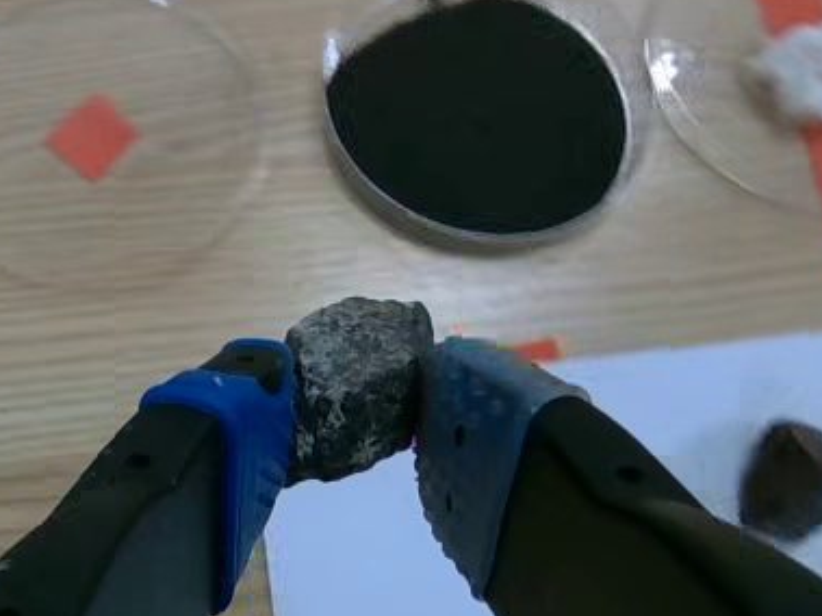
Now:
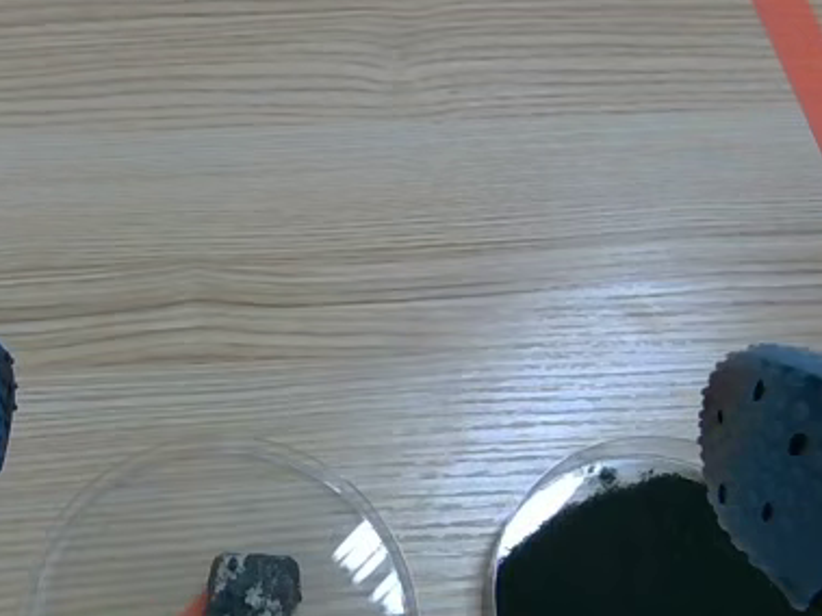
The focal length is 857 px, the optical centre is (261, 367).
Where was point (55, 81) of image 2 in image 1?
out of view
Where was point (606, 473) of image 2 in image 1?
out of view
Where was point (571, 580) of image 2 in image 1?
[397, 78]
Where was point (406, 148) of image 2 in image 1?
out of view
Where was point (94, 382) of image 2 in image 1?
out of view
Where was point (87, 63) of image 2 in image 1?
out of view
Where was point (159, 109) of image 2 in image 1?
out of view
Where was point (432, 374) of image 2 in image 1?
out of view
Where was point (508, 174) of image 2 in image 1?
out of view
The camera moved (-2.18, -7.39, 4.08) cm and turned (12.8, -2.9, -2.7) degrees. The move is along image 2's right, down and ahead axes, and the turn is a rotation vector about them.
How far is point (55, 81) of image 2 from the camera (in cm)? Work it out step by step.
Match in image 1: out of view, so can't triangulate
Depth ≈ 28.4 cm
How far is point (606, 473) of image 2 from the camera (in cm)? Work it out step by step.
Match in image 1: out of view, so can't triangulate
Depth ≈ 21.5 cm
